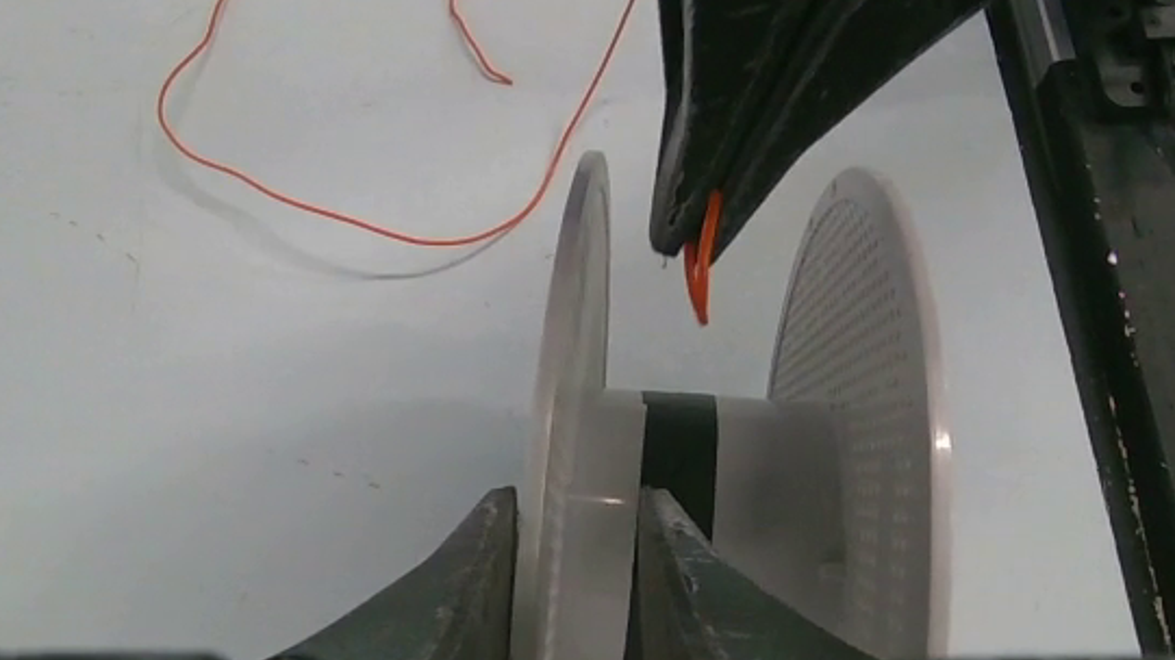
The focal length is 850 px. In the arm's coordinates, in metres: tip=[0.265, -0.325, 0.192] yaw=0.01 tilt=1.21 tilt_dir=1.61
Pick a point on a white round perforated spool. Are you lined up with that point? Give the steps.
White round perforated spool: at (856, 357)
Where the gripper would land if lowered straight down: (589, 541)
Gap right in the picture ≈ 0.056 m
Gap up in the picture ≈ 0.035 m
Picture right, in the arm's axes = (cos(yaw), sin(yaw)) = (cos(0.01), sin(0.01)) = (1.000, 0.010)
Picture up, in the arm's axes = (-sin(yaw), cos(yaw)) = (-0.010, 1.000)
Move = gap right × picture right + gap up × picture up = 0.056 × (1.000, 0.010) + 0.035 × (-0.010, 1.000) = (0.056, 0.036) m
New position = tip + move = (0.265, -0.325) + (0.056, 0.036) = (0.321, -0.289) m
Distance to move = √(0.056² + 0.036²) = 0.067 m
Lined up (within 0.02 m)? 0.067 ≥ 0.02, so no
